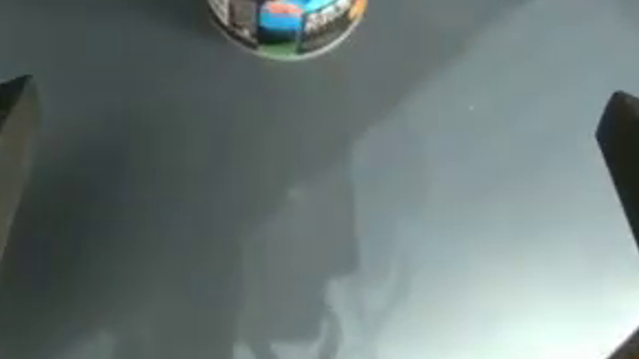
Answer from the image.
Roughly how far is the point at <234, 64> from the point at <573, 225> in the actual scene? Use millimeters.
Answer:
141
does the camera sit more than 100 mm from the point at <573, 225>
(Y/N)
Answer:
Y.
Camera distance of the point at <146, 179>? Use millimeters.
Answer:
261
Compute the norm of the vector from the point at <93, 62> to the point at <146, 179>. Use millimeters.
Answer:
50
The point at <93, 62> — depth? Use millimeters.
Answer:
267
